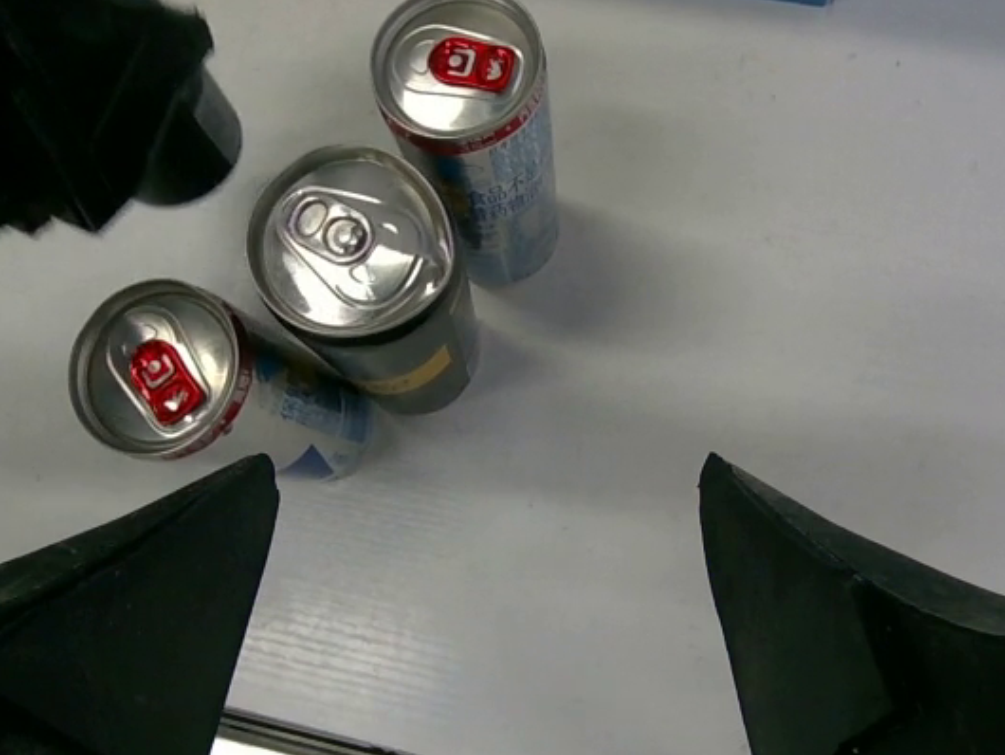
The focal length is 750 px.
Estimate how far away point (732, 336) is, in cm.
32.7
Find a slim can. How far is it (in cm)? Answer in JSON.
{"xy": [459, 54], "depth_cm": 21.7}
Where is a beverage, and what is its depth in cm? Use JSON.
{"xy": [357, 268], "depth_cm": 19.4}
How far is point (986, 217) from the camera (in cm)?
32.5
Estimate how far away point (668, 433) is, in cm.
32.2
